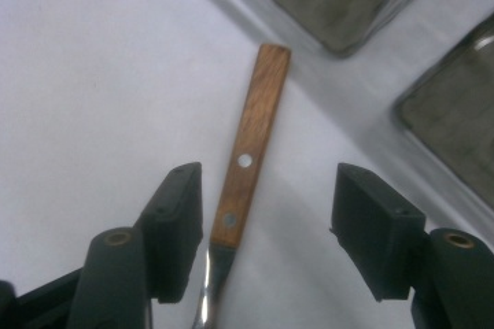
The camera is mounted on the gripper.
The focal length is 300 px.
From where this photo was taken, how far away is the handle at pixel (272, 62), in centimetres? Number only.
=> 14.2
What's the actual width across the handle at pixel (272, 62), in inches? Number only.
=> 0.6
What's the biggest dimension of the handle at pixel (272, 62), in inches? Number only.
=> 3.8
